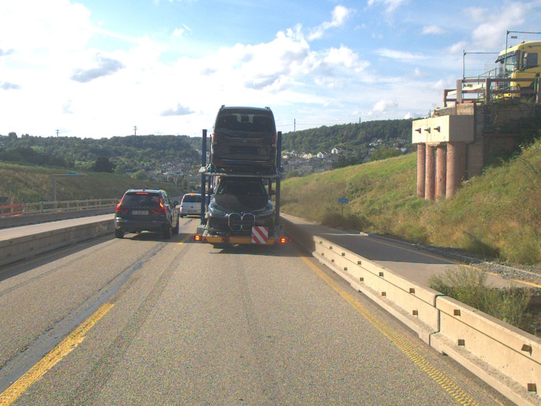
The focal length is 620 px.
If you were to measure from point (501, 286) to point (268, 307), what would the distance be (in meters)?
4.59

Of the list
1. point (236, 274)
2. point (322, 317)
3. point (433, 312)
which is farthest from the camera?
point (236, 274)

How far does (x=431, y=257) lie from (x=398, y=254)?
1.02m

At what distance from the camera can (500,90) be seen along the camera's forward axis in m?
30.7

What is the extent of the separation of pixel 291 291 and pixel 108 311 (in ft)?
10.2

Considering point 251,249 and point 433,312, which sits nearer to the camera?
point 433,312

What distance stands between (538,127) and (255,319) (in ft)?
86.8

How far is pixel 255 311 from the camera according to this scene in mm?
8162

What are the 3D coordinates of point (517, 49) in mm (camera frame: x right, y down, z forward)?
(12658, -7479, 32505)

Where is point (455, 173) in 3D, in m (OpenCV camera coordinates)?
(9.04, -1.39, 30.92)

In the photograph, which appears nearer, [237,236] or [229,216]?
[229,216]

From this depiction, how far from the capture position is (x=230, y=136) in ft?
55.4

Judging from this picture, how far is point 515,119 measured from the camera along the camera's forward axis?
30.5m

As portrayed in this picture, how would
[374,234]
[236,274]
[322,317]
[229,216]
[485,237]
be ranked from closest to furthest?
1. [322,317]
2. [236,274]
3. [229,216]
4. [485,237]
5. [374,234]

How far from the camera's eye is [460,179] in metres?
30.5

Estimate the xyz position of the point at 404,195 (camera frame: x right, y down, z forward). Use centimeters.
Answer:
(800, -42, 3772)

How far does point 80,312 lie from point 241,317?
2.06 meters

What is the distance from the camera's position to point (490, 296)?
953 centimetres

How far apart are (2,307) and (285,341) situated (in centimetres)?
397

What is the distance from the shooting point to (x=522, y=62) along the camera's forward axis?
32.5 metres

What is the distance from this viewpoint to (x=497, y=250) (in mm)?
16602

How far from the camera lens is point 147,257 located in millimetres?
14758

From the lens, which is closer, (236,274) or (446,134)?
(236,274)
